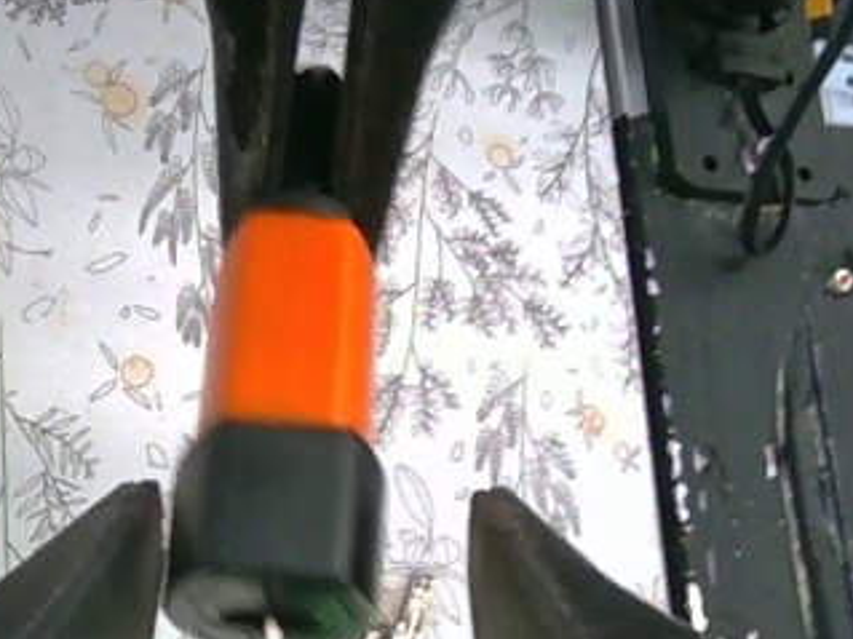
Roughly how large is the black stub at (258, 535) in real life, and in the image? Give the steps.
Real span ≈ 2.0 cm
Opposite edges: (172, 530), (377, 544)
Apparent span = √((377 - 172)² + (544 - 530)²) = 205 px
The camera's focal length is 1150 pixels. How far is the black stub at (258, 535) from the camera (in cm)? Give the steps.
Distance = focal length × real span / apparent span = 1150 × 2.0 / 205 = 11.2 cm
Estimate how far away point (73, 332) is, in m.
0.34
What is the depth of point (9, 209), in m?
0.34
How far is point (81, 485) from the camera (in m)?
0.32
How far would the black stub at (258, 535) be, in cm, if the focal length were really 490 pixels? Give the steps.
Distance = focal length × real span / apparent span = 490 × 2.0 / 205 = 4.8 cm
